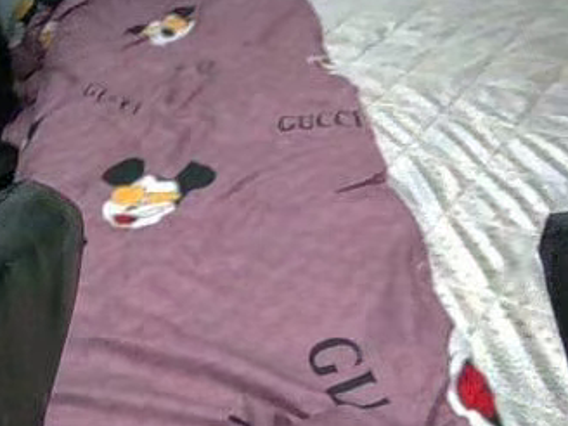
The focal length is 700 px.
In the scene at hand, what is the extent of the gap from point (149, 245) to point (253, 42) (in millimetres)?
464

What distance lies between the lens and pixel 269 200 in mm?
765

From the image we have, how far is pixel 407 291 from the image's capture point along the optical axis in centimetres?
61.2

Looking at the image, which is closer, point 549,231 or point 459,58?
point 549,231

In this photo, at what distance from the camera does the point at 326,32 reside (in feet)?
3.79

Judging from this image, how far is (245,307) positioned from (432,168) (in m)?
0.30

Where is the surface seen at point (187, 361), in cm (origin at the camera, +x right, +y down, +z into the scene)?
(-7.9, 12.0, 58.0)

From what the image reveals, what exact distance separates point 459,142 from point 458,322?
0.954 feet

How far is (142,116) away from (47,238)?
875 millimetres

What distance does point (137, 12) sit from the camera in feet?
4.00

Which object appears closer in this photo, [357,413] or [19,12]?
[357,413]

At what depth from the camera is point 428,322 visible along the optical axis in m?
0.58

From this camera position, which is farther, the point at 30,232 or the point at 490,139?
the point at 490,139

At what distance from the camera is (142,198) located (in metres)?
0.80

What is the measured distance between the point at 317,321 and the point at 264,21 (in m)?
0.66

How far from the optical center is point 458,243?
27.51 inches

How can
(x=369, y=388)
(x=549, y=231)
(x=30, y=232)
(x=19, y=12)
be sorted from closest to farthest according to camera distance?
(x=30, y=232) < (x=549, y=231) < (x=369, y=388) < (x=19, y=12)

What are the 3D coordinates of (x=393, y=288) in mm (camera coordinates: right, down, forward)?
(95, 65, 628)

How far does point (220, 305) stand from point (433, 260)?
0.681 ft

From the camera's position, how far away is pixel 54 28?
4.261 ft

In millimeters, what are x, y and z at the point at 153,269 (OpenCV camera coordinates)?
(-130, 55, 694)

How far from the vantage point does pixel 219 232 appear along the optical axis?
0.73m

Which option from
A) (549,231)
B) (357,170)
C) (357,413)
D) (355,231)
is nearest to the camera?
(549,231)
